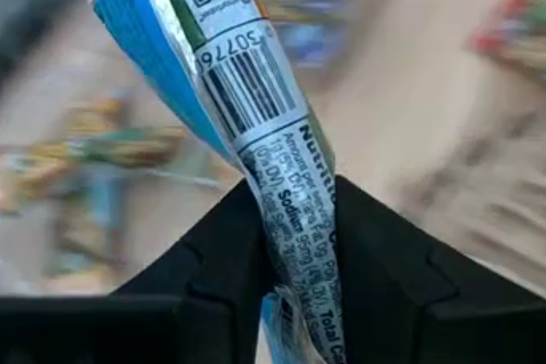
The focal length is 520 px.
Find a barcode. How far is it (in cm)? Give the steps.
Position in the image: (251, 93)
Endpoints: (232, 56), (265, 121)
Size in the image = √((265 − 232)² + (121 − 56)²) = 73 px
Real size ≈ 1.2 cm
Depth = focal length × real size / size in the image = 520 × 1.2 / 73 = 8.5 cm
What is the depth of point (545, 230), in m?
0.218
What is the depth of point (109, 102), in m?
0.337
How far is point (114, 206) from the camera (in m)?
0.294
